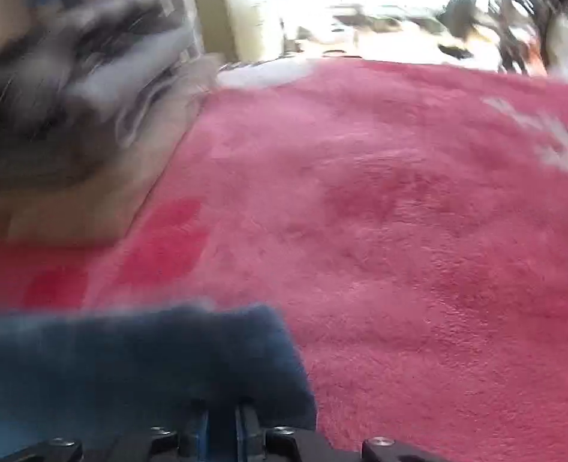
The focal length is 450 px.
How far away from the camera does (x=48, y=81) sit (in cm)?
21.1

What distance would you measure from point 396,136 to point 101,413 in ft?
0.94

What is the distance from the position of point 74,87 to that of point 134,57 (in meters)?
0.07

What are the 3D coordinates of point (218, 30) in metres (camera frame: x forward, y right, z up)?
(1.515, -0.216, 0.743)

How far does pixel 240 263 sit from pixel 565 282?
0.586 ft

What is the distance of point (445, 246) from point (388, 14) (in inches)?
96.98

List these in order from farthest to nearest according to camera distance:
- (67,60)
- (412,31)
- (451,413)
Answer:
1. (412,31)
2. (67,60)
3. (451,413)

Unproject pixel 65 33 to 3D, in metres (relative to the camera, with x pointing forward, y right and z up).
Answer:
(0.240, -0.132, 0.132)

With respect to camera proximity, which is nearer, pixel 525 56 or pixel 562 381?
pixel 562 381

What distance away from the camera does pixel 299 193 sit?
0.29 metres

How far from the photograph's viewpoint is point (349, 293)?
218mm

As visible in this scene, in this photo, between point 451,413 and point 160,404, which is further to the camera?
point 451,413

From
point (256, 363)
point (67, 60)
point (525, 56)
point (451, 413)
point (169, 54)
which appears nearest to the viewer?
point (256, 363)

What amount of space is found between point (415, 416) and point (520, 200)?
0.552ft

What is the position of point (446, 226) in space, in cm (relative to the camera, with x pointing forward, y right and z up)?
(24.8, 9.4, 0.5)

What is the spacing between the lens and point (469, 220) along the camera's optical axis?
0.818ft

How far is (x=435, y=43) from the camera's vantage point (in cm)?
209.4

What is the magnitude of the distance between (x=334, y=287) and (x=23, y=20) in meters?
1.36

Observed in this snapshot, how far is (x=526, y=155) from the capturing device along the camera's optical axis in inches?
11.73

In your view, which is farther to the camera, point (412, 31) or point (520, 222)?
point (412, 31)

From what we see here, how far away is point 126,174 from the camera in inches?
10.33

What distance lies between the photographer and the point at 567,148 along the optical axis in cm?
30.1

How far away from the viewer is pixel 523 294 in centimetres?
20.1
